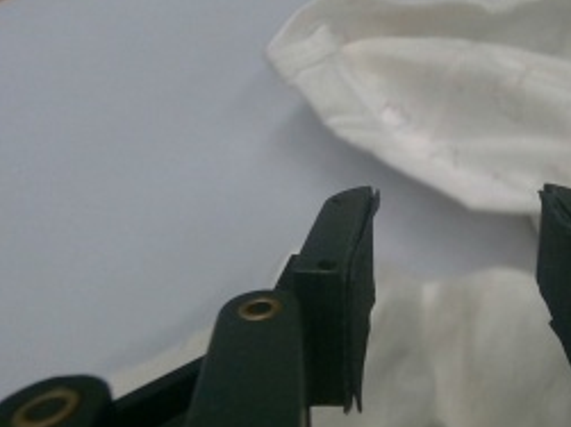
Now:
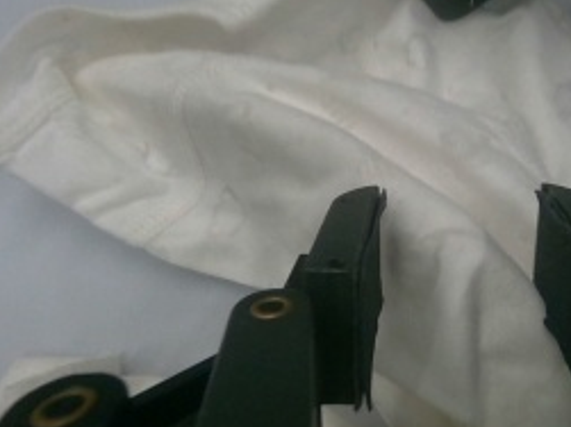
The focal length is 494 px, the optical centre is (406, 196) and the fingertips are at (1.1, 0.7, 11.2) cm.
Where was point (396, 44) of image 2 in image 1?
out of view
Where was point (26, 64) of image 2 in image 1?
[309, 26]
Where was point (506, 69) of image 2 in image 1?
out of view
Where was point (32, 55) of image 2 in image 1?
[316, 21]
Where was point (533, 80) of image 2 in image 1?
out of view
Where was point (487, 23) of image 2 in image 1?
out of view
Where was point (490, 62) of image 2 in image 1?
out of view
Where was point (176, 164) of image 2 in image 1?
[413, 122]
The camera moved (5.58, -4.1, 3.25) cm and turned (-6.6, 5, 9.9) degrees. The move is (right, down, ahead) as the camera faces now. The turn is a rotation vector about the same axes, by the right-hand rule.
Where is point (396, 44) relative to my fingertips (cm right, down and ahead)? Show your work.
In image 1: out of view, so can't triangulate
Depth by eye ~ 18.4 cm
Right of the camera = (x - centre x) * depth / focal length = (396 - 406) * 18.4 / 494 = -0.4 cm
Down from the camera = (y - centre y) * depth / focal length = (44 - 196) * 18.4 / 494 = -5.7 cm
Offset = (right, down, depth) - fingertips = (-0.4, -5.7, 18.4) - (1.1, 0.7, 11.2) = (-1.5, -6.4, 7.2) cm
Between the fingers? no
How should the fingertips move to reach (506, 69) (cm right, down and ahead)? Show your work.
In image 1: out of view, so can't triangulate
Depth by eye ~ 17.9 cm
Right of the camera = (x - centre x) * depth / focal length = (506 - 406) * 17.9 / 494 = 3.6 cm
Down from the camera = (y - centre y) * depth / focal length = (69 - 196) * 17.9 / 494 = -4.6 cm
Offset = (right, down, depth) - fingertips = (3.6, -4.6, 17.9) - (1.1, 0.7, 11.2) = (2.5, -5.3, 6.7) cm
Between the fingers? no
